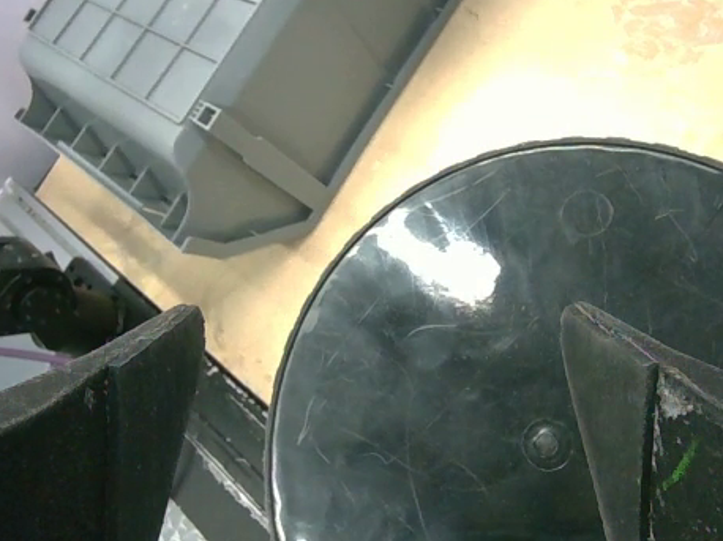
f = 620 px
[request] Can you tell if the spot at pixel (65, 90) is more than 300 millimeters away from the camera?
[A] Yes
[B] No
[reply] A
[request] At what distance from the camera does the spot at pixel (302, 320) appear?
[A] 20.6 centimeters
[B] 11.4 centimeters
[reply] A
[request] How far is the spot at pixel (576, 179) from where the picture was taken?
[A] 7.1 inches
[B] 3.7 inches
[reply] A
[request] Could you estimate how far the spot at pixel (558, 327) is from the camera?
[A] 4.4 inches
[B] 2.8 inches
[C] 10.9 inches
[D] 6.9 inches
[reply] D
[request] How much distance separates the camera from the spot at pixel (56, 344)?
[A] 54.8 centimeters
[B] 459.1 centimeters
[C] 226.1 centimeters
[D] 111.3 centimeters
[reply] A
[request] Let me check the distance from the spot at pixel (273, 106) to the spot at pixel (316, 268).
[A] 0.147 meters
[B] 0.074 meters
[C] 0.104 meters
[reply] A
